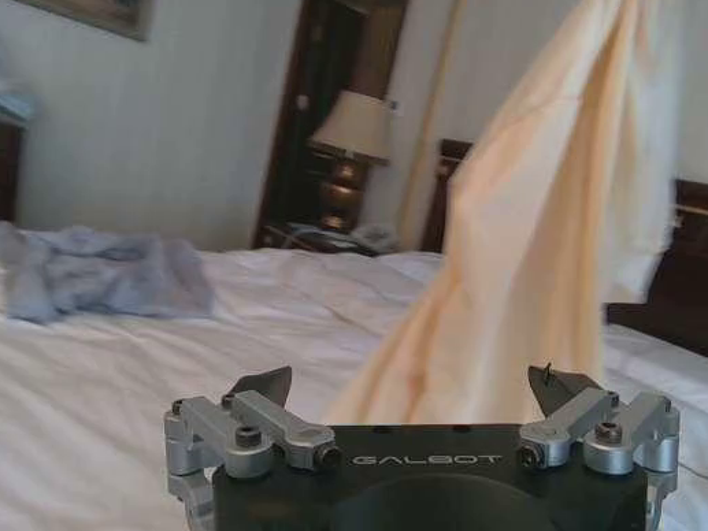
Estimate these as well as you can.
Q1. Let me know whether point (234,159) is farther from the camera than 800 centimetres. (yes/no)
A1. No.

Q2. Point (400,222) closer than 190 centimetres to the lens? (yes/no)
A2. No.

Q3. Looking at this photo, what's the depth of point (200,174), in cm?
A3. Close to 371.7 centimetres.

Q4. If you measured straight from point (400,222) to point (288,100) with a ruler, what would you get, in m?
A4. 1.529 metres

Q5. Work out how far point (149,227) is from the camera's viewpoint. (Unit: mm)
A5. Maybe 3615 millimetres.

